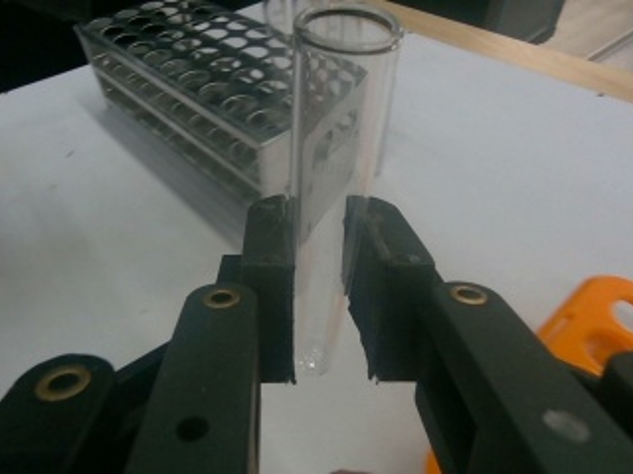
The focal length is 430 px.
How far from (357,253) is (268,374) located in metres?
0.030

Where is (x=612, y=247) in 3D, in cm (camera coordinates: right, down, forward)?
(17.1, 0.6, 25.9)

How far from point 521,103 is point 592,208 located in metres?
0.128

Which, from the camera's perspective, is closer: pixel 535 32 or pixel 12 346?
pixel 12 346

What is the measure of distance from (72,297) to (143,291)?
4.2 cm

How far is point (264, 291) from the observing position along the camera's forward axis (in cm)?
7.7

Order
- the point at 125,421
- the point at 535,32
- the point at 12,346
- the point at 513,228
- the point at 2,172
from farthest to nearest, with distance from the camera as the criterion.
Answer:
the point at 535,32 > the point at 2,172 > the point at 513,228 > the point at 12,346 > the point at 125,421

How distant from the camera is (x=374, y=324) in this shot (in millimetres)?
83

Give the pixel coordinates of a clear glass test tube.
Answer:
(335,149)

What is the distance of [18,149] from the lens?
13.39 inches

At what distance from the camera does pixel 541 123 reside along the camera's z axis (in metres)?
0.347

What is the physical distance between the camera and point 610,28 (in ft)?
6.856

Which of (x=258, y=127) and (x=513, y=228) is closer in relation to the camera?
(x=258, y=127)

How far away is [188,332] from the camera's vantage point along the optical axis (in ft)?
0.205

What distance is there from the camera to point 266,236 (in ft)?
0.277

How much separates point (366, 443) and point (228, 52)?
9.75 inches

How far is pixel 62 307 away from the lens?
9.21 inches

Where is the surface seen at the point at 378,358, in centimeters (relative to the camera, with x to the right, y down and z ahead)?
(1.2, 2.3, 8.4)
